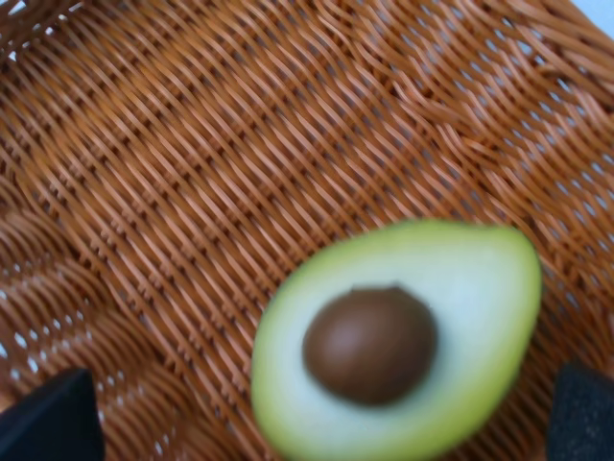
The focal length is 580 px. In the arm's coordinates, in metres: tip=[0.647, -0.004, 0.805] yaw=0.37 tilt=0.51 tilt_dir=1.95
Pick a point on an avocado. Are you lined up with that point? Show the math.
Avocado: pixel (403, 336)
Going straight down, the gripper lands at: (324, 365)
Offset right in the image ≈ 0.020 m
Offset up in the image ≈ 0.007 m
Image right, in the arm's axes = (cos(yaw), sin(yaw)) = (cos(0.37), sin(0.37)) = (0.932, 0.362)
Image up, in the arm's axes = (-sin(yaw), cos(yaw)) = (-0.362, 0.932)
Move = offset right × image right + offset up × image up = 0.020 × (0.932, 0.362) + 0.007 × (-0.362, 0.932) = (0.016, 0.014) m
New position = tip + move = (0.647, -0.004) + (0.016, 0.014) = (0.663, 0.010) m
Distance to move = √(0.016² + 0.014²) = 0.021 m
Lined up (within 0.02 m)? 0.021 ≥ 0.02, so no
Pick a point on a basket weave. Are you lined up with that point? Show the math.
Basket weave: pixel (193, 144)
Going straight down, the gripper lands at: (324, 365)
Offset right in the image ≈ -0.047 m
Offset up in the image ≈ 0.075 m
Image right, in the arm's axes = (cos(yaw), sin(yaw)) = (cos(0.37), sin(0.37)) = (0.932, 0.362)
Image up, in the arm's axes = (-sin(yaw), cos(yaw)) = (-0.362, 0.932)
Move = offset right × image right + offset up × image up = -0.047 × (0.932, 0.362) + 0.075 × (-0.362, 0.932) = (-0.071, 0.053) m
New position = tip + move = (0.647, -0.004) + (-0.071, 0.053) = (0.576, 0.049) m
Distance to move = √((-0.071)² + 0.053²) = 0.089 m
Lined up (within 0.02 m)? 0.089 ≥ 0.02, so no
